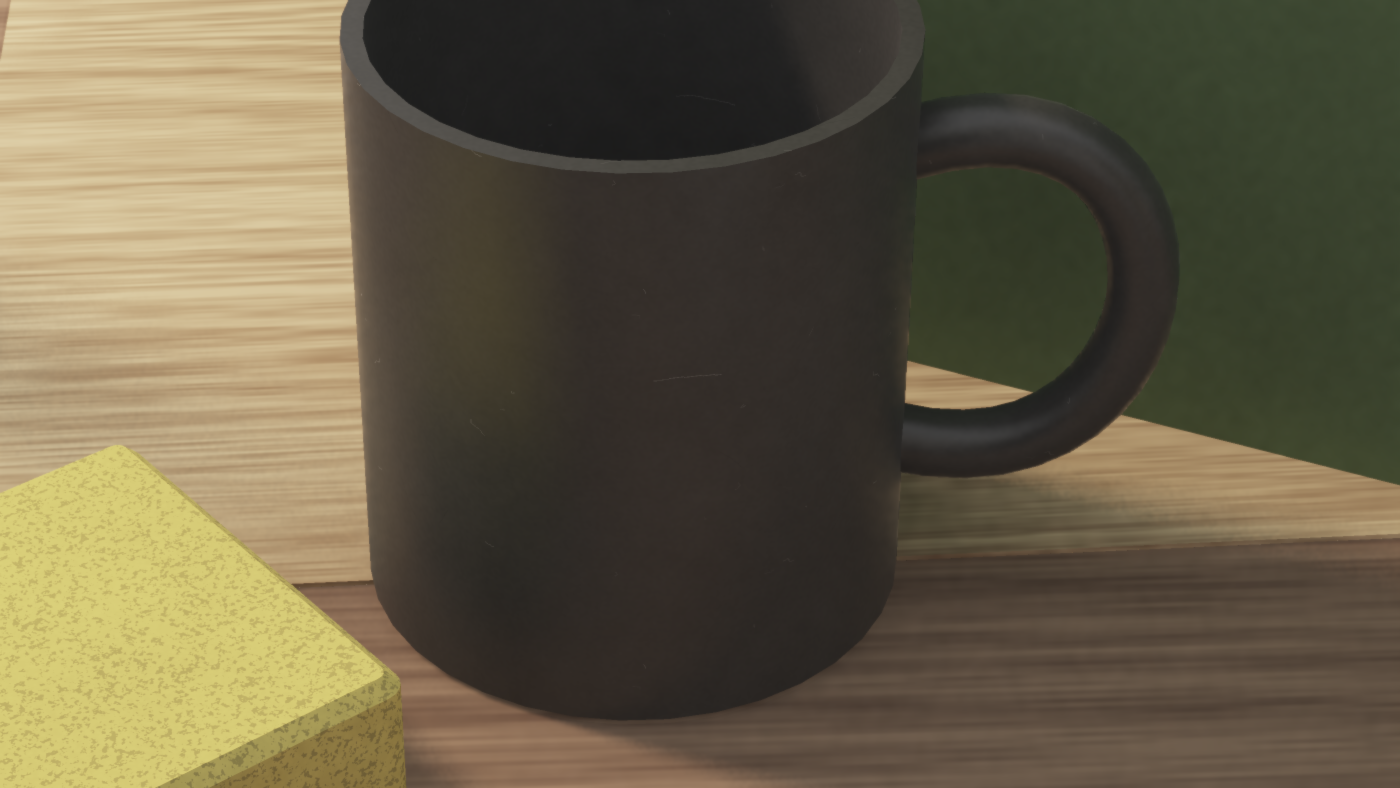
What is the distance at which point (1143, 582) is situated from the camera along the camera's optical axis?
0.483 m

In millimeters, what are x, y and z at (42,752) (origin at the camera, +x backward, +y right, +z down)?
(-402, -79, 43)

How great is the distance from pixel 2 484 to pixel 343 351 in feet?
0.197

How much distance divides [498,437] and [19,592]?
0.064m

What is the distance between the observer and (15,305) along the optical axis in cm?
53.9

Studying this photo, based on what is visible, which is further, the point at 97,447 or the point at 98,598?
the point at 97,447

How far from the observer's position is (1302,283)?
490 millimetres

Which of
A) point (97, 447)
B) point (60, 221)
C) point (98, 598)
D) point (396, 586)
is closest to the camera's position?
point (98, 598)

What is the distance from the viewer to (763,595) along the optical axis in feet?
1.472

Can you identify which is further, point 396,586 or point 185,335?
point 185,335

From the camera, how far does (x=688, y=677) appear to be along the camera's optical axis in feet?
1.484

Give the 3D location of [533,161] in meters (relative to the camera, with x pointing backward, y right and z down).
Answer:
(-0.408, -0.020, -0.028)

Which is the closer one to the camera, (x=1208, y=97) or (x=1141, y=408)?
(x=1208, y=97)

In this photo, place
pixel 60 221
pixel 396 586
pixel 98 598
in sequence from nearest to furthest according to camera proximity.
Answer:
pixel 98 598 < pixel 396 586 < pixel 60 221

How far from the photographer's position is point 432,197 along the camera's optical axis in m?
0.418

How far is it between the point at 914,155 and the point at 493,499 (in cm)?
7.2

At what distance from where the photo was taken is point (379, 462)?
45.8 cm

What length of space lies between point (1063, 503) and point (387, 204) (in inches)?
4.89

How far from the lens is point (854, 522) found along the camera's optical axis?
455 millimetres

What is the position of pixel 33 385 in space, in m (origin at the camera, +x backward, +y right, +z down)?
(-0.520, -0.104, -0.001)

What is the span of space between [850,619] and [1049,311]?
72 mm

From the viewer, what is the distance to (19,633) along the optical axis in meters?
0.420

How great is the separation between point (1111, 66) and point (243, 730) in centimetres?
16.5
